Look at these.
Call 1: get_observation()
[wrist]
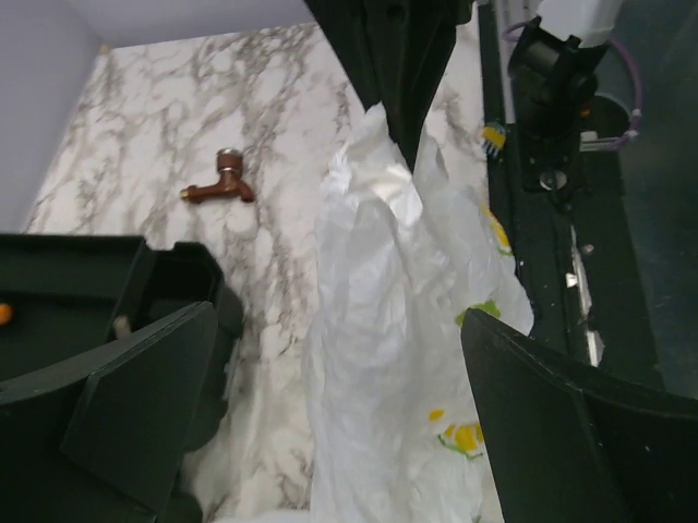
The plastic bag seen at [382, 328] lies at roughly 7.2 inches from the camera.
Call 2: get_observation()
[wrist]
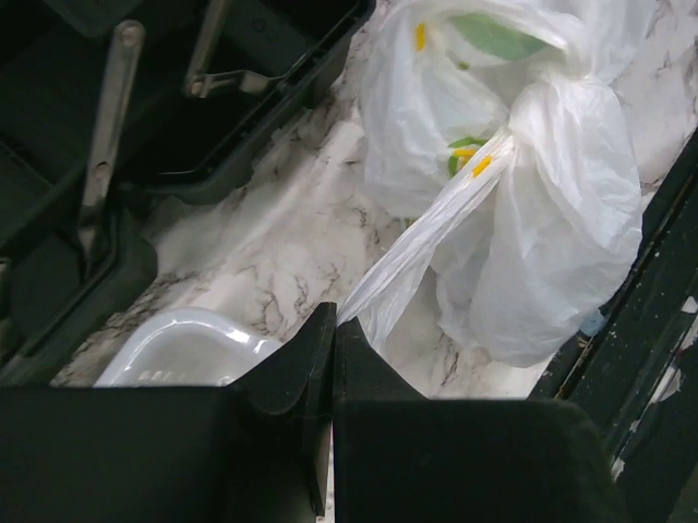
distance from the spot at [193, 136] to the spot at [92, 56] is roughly 2.5 inches
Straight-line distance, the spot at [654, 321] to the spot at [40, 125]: 19.0 inches.
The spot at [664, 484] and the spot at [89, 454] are 18.4 inches apart.
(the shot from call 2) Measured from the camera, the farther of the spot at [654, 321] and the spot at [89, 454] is the spot at [654, 321].
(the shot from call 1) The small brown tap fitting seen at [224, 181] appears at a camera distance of 23.6 inches.
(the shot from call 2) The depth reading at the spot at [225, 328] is 9.4 inches.
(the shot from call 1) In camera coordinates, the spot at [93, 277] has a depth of 15.1 inches.
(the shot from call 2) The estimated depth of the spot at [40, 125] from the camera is 8.6 inches.
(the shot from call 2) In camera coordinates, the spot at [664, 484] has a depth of 14.2 inches.
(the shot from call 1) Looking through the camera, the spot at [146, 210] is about 25.0 inches away.
